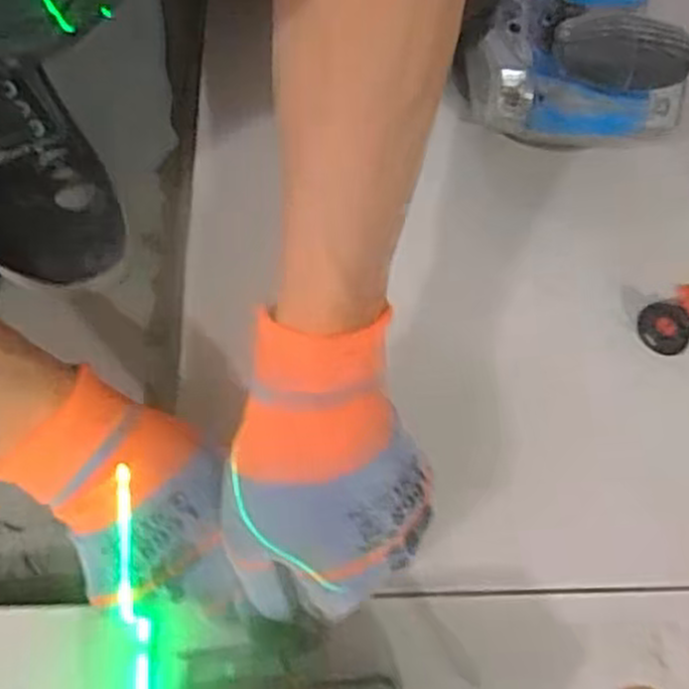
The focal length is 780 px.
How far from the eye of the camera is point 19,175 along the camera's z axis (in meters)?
0.468

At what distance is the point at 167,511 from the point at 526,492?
20.0 centimetres

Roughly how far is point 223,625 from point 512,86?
33.7 cm

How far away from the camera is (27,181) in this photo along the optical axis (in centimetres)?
47.0

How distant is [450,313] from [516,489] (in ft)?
0.365

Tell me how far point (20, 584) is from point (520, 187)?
0.379 metres

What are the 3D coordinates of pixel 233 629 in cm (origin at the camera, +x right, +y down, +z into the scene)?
(-5.1, 12.9, 38.0)

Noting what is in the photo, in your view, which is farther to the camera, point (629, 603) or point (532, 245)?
point (532, 245)

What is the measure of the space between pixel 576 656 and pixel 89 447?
0.870 feet

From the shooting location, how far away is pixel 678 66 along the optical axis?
41.8 cm

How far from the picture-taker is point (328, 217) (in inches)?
11.83

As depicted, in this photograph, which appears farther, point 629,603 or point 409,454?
point 629,603

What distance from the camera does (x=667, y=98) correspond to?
1.536ft

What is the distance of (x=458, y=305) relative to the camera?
19.15 inches

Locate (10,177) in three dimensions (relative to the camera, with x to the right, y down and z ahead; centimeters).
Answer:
(-20.4, -10.4, 46.7)

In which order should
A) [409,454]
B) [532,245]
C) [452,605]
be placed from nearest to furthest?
[409,454], [452,605], [532,245]

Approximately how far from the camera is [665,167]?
52.2cm

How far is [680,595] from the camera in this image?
0.433 meters

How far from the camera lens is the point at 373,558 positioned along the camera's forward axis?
1.059 feet

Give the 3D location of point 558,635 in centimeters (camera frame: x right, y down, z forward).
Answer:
(11.0, 14.6, 42.1)

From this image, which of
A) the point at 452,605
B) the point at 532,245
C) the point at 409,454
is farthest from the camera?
the point at 532,245

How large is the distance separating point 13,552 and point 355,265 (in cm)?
26.7

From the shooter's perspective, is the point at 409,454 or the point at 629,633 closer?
the point at 409,454
